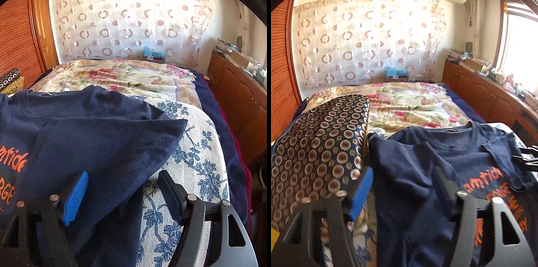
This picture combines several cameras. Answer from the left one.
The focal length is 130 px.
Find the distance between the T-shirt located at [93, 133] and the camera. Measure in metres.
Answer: 0.148 m
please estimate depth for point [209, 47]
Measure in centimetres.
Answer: 126.7 cm
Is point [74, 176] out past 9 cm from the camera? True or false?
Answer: True
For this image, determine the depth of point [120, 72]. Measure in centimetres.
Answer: 92.1 cm
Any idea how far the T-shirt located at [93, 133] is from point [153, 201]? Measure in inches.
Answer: 4.0 in
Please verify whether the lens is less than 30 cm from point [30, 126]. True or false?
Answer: True
